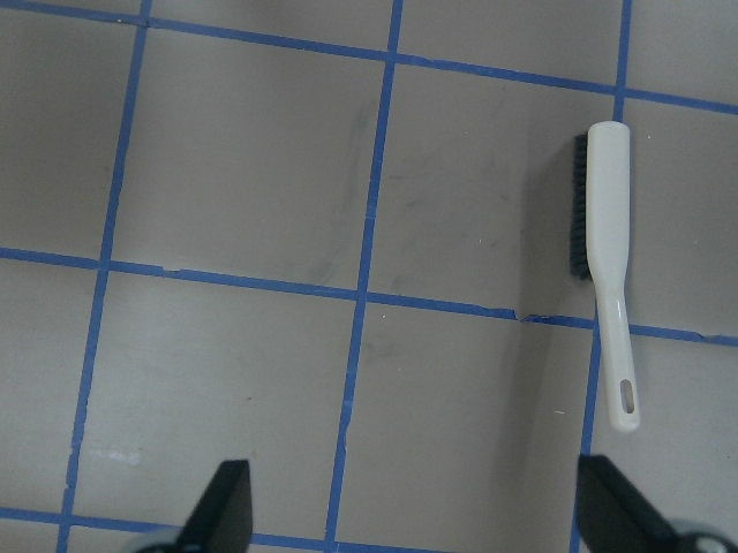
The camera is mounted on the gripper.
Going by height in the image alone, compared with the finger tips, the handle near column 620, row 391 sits higher.
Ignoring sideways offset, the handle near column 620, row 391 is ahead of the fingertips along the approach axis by 11.5 in.
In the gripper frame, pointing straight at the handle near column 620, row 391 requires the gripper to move down.
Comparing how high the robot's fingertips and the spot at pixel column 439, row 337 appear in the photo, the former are lower.
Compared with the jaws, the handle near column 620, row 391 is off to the right.
